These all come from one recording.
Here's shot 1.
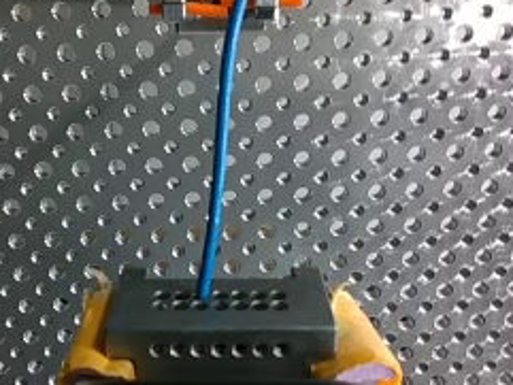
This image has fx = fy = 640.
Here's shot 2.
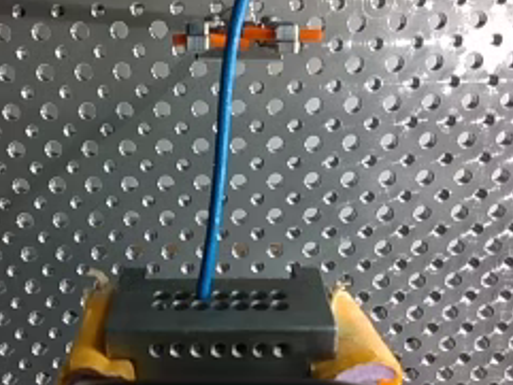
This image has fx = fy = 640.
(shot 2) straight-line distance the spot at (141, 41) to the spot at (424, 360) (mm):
245
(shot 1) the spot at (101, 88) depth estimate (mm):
329
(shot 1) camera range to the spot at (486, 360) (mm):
388
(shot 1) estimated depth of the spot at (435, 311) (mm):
377
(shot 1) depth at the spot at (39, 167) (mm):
341
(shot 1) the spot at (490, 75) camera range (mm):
342
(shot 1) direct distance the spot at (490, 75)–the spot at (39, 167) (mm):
241
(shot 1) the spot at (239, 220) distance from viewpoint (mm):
354
